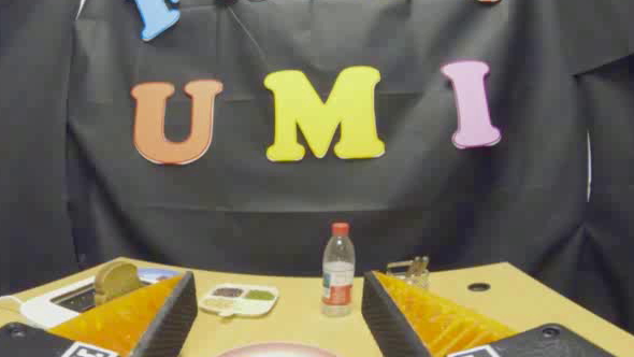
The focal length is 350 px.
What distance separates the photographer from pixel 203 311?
670mm

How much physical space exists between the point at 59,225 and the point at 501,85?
4.992 ft

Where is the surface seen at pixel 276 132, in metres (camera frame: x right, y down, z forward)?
(-0.123, -0.158, 1.044)

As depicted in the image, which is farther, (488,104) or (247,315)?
(488,104)

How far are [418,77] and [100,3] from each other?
48.00 inches

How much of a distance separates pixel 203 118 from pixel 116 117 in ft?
1.050

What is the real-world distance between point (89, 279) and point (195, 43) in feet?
2.965

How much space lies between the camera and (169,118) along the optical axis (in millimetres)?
1041

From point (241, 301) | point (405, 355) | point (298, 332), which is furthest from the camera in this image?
point (241, 301)

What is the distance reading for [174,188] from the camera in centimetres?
103.6

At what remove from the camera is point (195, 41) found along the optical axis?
103.3cm

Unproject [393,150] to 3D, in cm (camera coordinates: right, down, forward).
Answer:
(23.1, -9.3, 102.1)

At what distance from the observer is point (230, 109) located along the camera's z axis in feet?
3.426

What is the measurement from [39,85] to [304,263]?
1.091 meters

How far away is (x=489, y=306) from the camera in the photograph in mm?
630

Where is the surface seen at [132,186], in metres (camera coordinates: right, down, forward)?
(-0.597, 0.050, 1.022)

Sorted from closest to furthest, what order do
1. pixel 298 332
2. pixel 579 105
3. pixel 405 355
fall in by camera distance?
1. pixel 405 355
2. pixel 298 332
3. pixel 579 105

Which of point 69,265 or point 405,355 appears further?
point 69,265

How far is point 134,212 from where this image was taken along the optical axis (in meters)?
1.020

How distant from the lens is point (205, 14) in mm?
1024

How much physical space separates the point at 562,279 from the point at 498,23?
3.445 feet

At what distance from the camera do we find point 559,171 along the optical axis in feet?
3.071
